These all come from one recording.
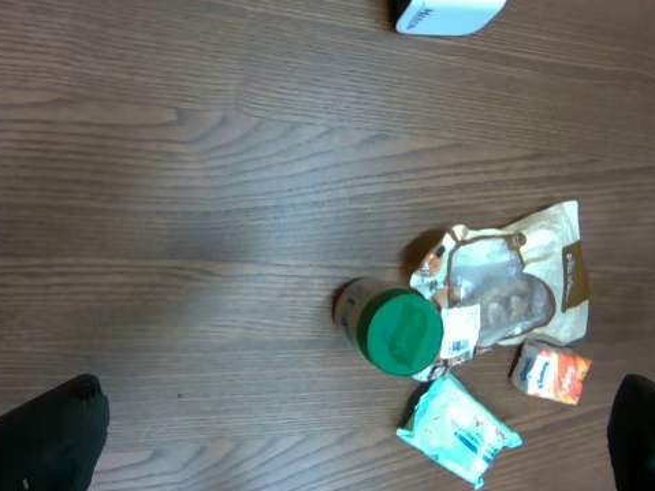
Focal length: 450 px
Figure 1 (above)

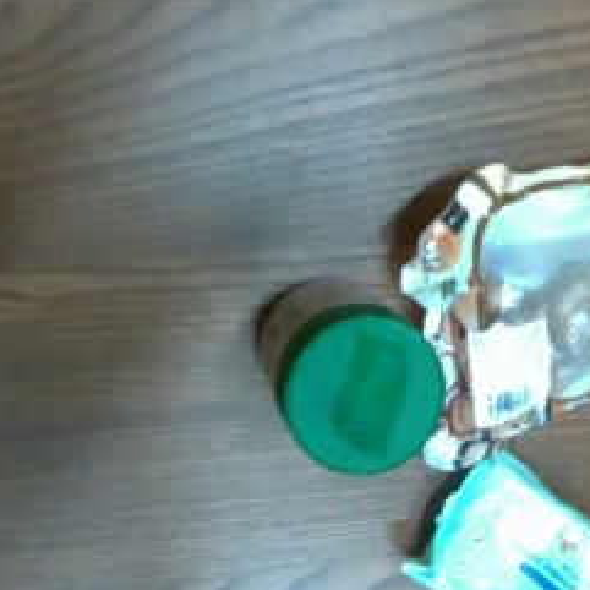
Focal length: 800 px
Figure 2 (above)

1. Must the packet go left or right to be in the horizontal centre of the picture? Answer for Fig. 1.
left
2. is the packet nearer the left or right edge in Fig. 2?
right
